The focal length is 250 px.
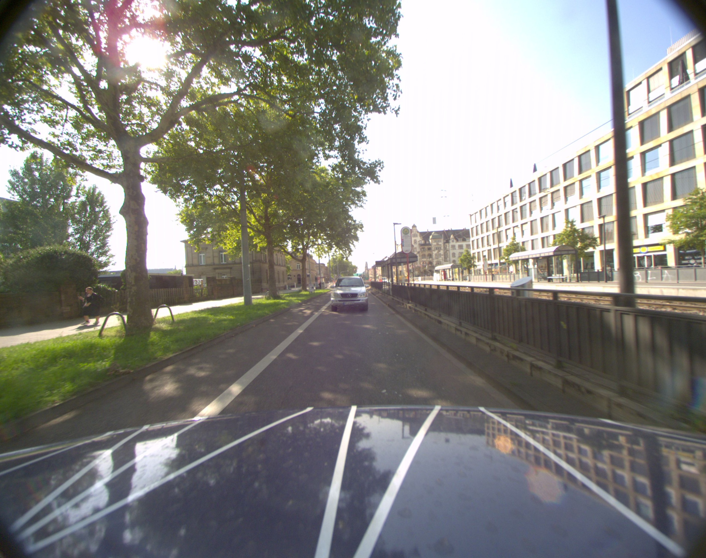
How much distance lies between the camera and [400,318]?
1005cm

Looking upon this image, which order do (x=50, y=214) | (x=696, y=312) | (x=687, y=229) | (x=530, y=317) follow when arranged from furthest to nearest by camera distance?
(x=50, y=214) → (x=687, y=229) → (x=696, y=312) → (x=530, y=317)

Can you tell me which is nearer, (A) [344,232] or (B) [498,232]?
(A) [344,232]

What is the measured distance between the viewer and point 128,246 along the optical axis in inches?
309

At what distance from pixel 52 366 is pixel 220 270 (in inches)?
1605

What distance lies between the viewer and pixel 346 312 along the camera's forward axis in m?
12.3

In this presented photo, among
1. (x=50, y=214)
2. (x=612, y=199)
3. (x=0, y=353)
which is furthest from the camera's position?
(x=612, y=199)

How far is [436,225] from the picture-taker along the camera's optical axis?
54.8 feet

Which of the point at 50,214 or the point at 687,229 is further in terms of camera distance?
the point at 50,214

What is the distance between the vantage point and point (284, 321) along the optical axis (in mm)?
10329

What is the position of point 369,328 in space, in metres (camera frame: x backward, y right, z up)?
(-8.48, 0.52, -1.60)

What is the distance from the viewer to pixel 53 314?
12932mm

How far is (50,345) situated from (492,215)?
2865 inches

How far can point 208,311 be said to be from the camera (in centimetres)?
1561

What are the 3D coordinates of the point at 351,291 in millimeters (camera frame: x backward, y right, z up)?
(-12148, -125, -483)

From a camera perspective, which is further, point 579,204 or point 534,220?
point 534,220

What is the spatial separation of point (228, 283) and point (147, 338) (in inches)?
1022

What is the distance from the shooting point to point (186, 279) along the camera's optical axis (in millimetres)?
23143

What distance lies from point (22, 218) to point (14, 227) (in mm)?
1022

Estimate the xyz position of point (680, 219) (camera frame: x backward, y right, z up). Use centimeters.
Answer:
(-2092, 2749, 526)

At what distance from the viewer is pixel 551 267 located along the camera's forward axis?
22030 mm

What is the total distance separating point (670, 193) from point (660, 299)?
29566 millimetres

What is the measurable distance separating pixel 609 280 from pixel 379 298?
51.8 feet
